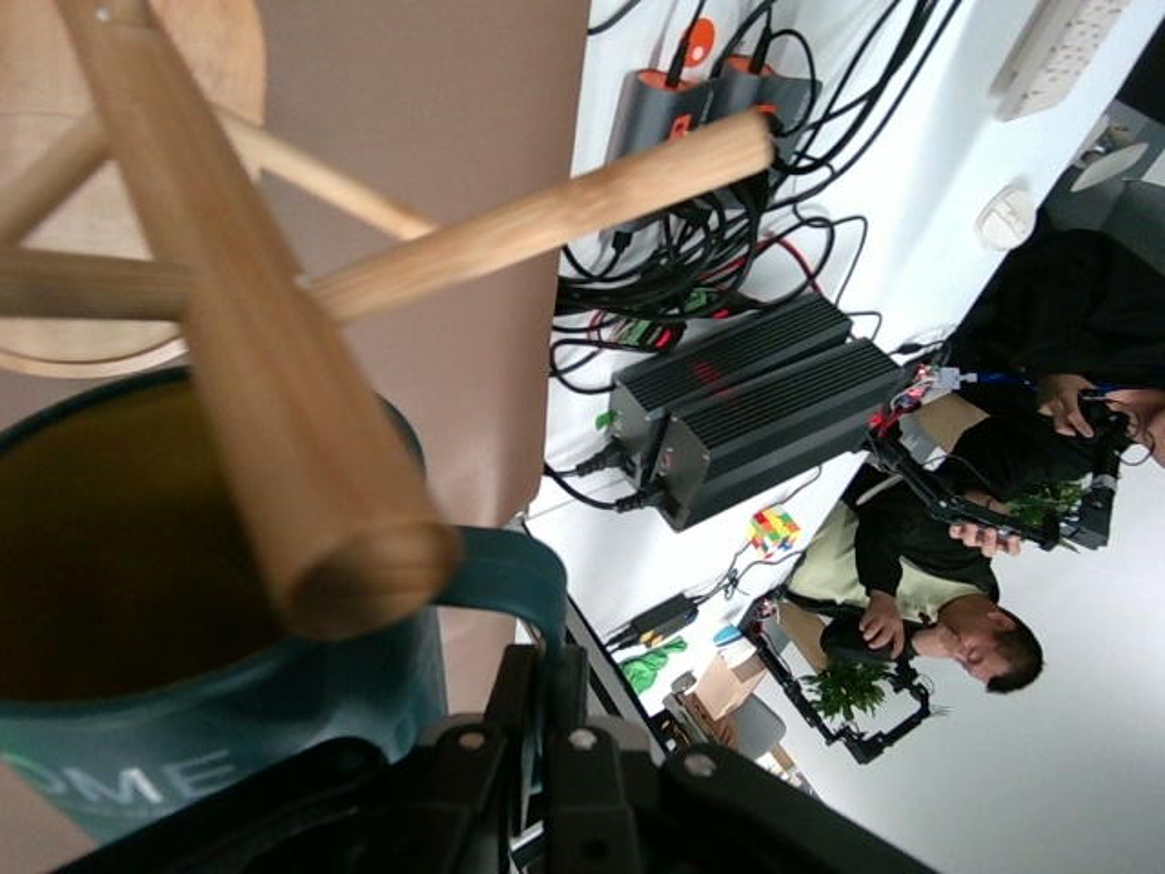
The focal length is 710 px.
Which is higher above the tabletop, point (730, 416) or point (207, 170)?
It's point (207, 170).
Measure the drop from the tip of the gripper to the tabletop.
The tips are 29.4 cm up.
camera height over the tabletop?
The camera is at 33.8 cm.
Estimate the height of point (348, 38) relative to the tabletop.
It's 0.0 cm up.
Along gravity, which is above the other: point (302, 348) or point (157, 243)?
It's point (302, 348).
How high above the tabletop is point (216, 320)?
Its height is 23.7 cm.
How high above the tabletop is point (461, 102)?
Its height is 0.0 cm.
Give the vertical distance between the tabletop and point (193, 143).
It's 19.1 cm up.
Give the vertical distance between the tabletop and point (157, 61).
Its height is 15.7 cm.
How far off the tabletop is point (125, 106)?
Its height is 17.1 cm.
